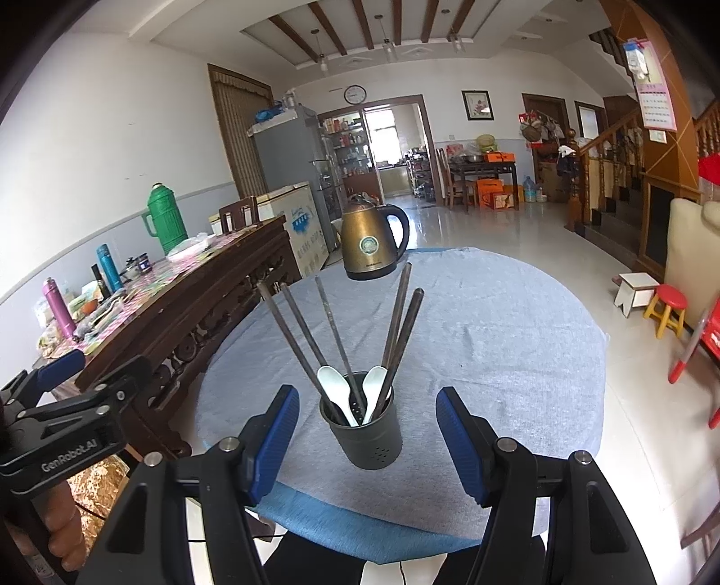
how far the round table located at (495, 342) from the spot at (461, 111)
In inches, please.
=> 186.1 inches.
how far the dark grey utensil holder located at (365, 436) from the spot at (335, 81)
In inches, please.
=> 200.0 inches.
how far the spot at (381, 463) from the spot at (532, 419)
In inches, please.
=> 8.2 inches.
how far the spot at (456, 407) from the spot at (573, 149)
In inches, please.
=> 131.5 inches.
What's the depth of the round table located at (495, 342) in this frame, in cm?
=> 45.4 centimeters.
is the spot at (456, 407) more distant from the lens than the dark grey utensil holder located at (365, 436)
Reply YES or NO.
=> NO.
